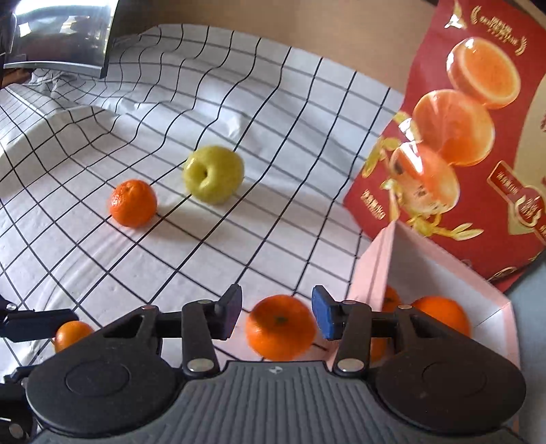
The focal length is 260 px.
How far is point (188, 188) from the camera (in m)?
0.238
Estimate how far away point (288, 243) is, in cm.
25.5
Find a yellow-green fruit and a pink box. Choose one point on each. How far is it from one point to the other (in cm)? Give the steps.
Yellow-green fruit: pixel (213, 170), depth: about 22.6 cm
Pink box: pixel (402, 259), depth: about 23.1 cm
Offset across the image: about 20.3 cm
Depth offset = 23.1 - 22.6 = 0.5 cm
Straight-line distance = sqrt(offset across the image^2 + depth offset^2) = sqrt(20.3^2 + 0.5^2) = 20.3 cm
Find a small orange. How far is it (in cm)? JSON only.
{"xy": [133, 202], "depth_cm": 19.4}
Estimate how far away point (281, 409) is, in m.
0.043
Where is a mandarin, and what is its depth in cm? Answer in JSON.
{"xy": [442, 309], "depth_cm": 16.0}
